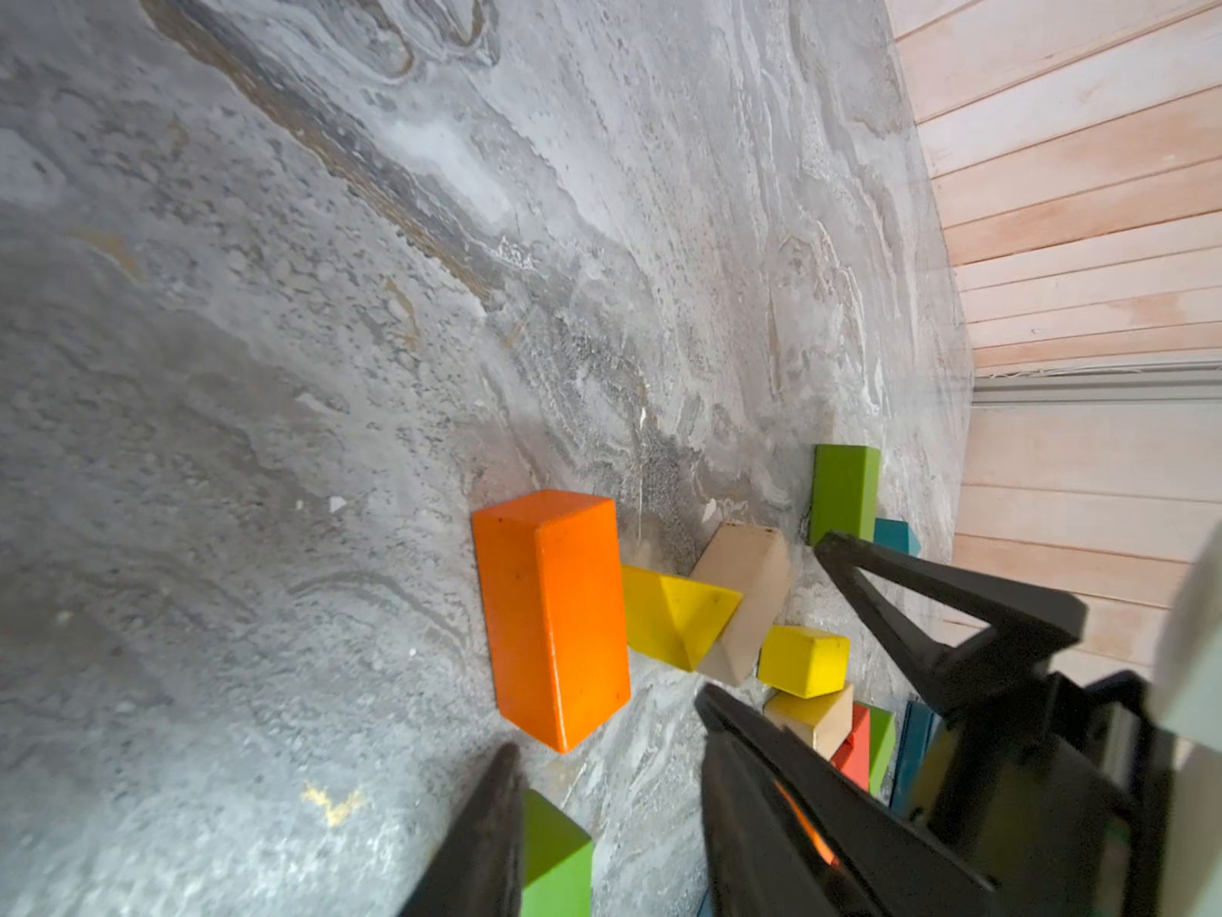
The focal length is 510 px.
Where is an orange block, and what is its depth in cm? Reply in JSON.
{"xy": [547, 545], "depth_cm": 12.4}
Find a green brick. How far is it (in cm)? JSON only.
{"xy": [848, 466], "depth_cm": 30.1}
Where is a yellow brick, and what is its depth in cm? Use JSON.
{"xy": [806, 657], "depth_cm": 26.0}
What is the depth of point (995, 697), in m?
0.168
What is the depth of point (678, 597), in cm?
16.7
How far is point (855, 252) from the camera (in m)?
0.344
